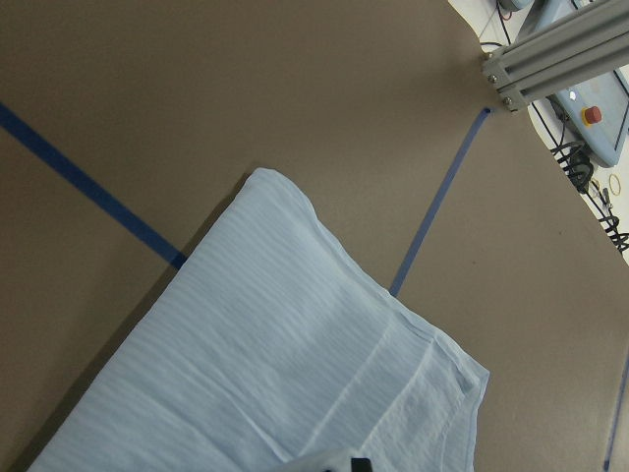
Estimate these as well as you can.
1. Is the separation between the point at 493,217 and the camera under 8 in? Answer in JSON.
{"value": false}
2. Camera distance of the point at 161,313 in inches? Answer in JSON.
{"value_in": 11.0}
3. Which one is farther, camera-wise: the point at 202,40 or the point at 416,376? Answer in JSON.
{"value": "point at 416,376"}
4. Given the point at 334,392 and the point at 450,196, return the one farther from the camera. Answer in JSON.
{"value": "point at 450,196"}
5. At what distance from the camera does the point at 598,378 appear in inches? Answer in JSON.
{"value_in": 22.5}
